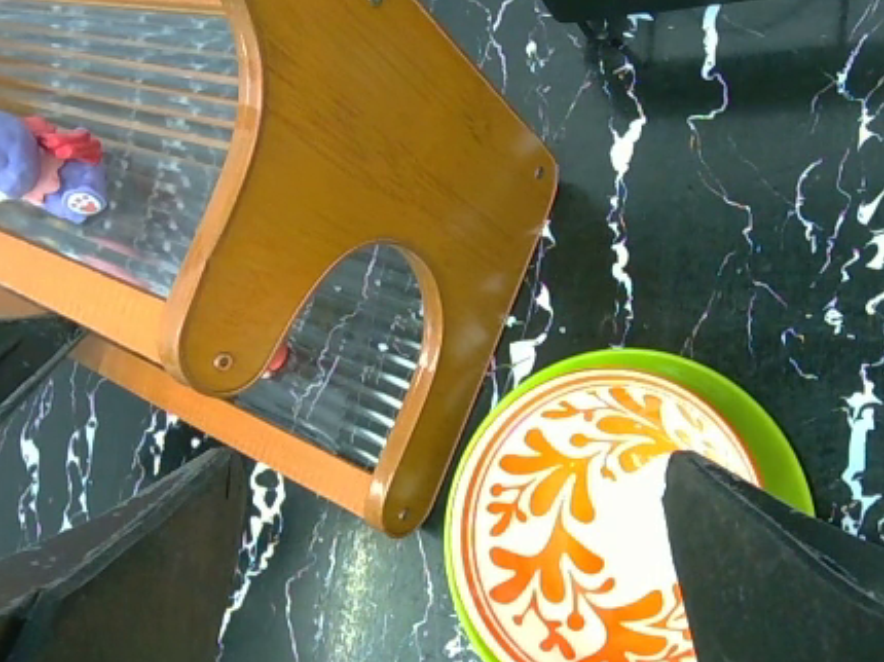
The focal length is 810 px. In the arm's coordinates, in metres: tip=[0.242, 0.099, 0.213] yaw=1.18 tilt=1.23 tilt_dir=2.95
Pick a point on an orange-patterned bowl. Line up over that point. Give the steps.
Orange-patterned bowl: at (556, 537)
Spot straight below the gripper: (710, 544)
Error right in the picture ≈ -0.055 m
Error up in the picture ≈ 0.004 m
Picture right, in the arm's axes = (cos(yaw), sin(yaw)) = (cos(1.18), sin(1.18)) = (0.381, 0.925)
Picture up, in the arm's axes = (-sin(yaw), cos(yaw)) = (-0.925, 0.381)
Move = error right × picture right + error up × picture up = -0.055 × (0.381, 0.925) + 0.004 × (-0.925, 0.381) = (-0.025, -0.049) m
Target = tip + move = (0.242, 0.099) + (-0.025, -0.049) = (0.217, 0.050) m
Length of the move = √((-0.025)² + (-0.049)²) = 0.055 m
Lined up before moving (within 0.02 m)? 0.055 ≥ 0.02, so no
